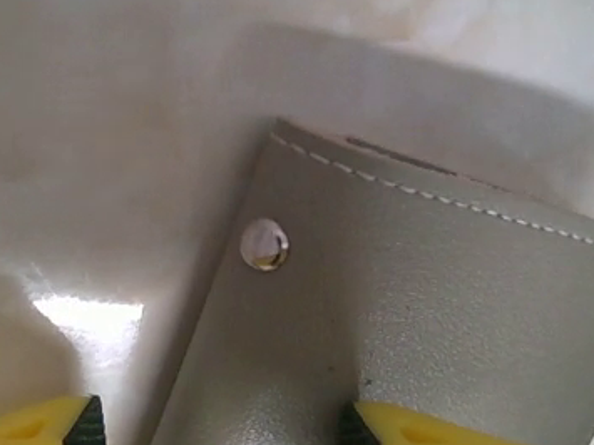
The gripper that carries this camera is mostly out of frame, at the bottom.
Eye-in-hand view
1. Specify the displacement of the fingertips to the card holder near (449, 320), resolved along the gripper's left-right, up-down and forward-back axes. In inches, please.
Right: 1.2 in, up: 0.7 in, forward: 0.2 in
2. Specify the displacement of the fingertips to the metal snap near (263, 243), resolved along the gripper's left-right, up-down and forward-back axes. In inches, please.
Right: 0.2 in, up: 1.1 in, forward: 0.2 in
